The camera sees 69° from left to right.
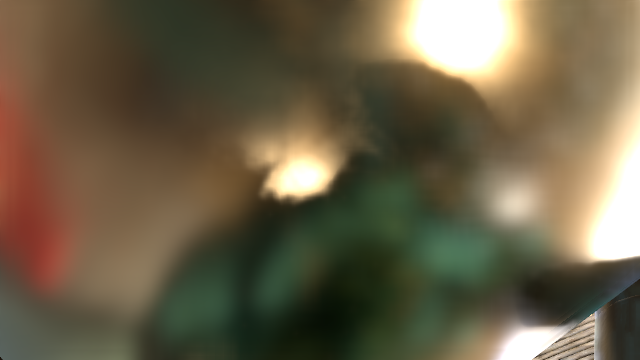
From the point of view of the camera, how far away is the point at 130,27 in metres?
0.02

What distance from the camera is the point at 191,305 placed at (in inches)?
1.35

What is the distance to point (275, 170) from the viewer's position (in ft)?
0.09

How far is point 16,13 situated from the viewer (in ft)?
0.08

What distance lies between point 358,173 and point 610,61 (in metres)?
0.01

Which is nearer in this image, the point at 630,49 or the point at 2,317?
the point at 630,49

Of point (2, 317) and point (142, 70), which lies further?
point (2, 317)

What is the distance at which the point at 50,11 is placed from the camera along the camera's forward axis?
24 millimetres

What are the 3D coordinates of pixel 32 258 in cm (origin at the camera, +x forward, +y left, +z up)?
(3.8, 2.4, -0.6)

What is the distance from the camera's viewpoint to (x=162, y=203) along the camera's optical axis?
2.9 cm

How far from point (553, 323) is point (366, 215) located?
25mm

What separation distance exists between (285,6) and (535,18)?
0.039 feet

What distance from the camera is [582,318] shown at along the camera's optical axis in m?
0.05

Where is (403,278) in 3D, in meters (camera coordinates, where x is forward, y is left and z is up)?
(0.031, -0.006, -0.007)

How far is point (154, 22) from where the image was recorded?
2.3 cm

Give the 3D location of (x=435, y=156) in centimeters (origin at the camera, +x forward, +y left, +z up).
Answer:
(2.5, -0.6, 0.1)

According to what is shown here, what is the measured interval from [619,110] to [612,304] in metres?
0.05

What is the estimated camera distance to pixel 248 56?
0.075ft

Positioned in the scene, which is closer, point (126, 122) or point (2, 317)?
point (126, 122)
